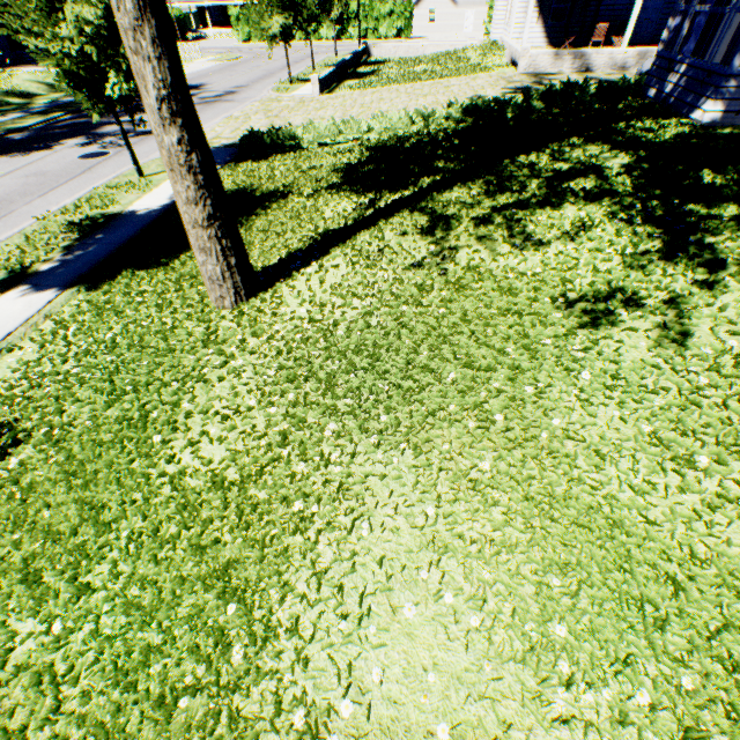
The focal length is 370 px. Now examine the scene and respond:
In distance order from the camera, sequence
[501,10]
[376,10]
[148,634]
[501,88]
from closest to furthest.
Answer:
[148,634], [501,88], [501,10], [376,10]

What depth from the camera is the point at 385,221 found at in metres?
7.45

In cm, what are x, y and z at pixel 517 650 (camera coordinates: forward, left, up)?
(243, -97, -184)

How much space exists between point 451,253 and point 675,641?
17.4ft

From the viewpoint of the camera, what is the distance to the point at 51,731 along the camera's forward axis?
2.55 metres

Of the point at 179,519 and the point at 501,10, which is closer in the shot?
the point at 179,519

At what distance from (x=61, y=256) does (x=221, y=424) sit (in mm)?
7231

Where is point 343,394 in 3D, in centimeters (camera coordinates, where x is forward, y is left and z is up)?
(430, 30, -29)

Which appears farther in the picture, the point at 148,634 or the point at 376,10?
the point at 376,10

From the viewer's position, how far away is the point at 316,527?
10.8 ft

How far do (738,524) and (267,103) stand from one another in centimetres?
2455

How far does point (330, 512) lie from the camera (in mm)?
3312

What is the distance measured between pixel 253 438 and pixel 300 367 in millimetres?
1129

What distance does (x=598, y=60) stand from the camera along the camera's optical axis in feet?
59.9

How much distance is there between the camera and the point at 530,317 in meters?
4.76

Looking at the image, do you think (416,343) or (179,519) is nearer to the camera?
(179,519)

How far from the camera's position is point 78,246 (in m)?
8.57

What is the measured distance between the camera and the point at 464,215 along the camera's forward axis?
23.3ft

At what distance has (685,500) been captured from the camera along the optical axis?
9.81ft

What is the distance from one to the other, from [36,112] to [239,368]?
25608mm

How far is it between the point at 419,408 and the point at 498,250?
11.7 feet

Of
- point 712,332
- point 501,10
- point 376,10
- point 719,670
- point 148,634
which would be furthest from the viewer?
point 376,10

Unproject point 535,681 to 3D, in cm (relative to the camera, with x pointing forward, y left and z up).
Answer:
(236, -106, -198)
